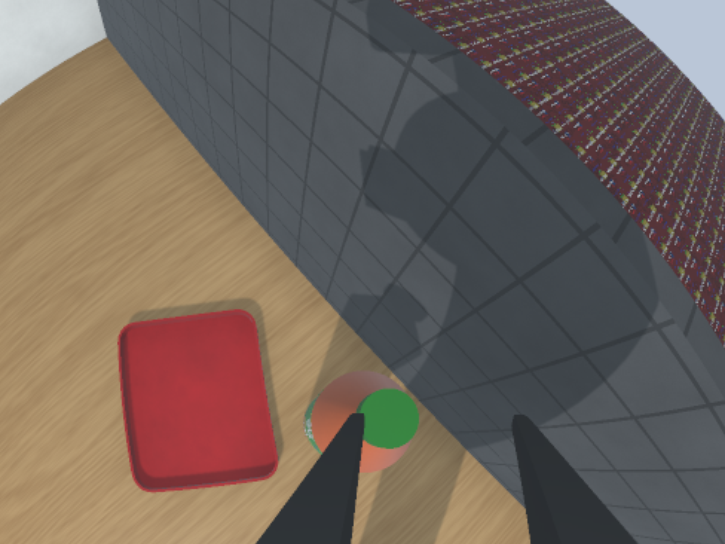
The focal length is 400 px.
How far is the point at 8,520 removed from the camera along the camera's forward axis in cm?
25.3

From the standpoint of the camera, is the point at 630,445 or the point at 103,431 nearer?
the point at 630,445

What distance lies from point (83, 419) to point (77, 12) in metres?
0.591

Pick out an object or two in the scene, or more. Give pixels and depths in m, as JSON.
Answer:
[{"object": "bottle", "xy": [381, 416], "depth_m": 0.185}, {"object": "tray", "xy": [195, 402], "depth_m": 0.352}]

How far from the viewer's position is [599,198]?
13.1 centimetres

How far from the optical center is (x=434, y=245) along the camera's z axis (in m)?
0.214

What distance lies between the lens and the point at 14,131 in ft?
1.380

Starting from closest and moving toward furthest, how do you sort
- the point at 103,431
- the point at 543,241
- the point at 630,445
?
1. the point at 543,241
2. the point at 630,445
3. the point at 103,431

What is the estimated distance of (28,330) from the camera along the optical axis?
0.338 metres

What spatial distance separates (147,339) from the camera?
36.4 centimetres

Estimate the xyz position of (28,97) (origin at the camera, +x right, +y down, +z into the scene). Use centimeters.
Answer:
(-53.2, -28.3, 44.6)

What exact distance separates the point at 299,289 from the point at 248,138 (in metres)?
0.168

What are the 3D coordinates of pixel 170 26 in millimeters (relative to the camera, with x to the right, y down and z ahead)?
(-180, -228, 297)

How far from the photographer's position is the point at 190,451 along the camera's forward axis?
1.093 feet

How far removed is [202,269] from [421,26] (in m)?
0.337

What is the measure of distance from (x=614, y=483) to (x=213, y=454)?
1.112 feet

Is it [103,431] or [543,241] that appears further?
[103,431]

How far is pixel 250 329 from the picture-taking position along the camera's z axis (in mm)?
390
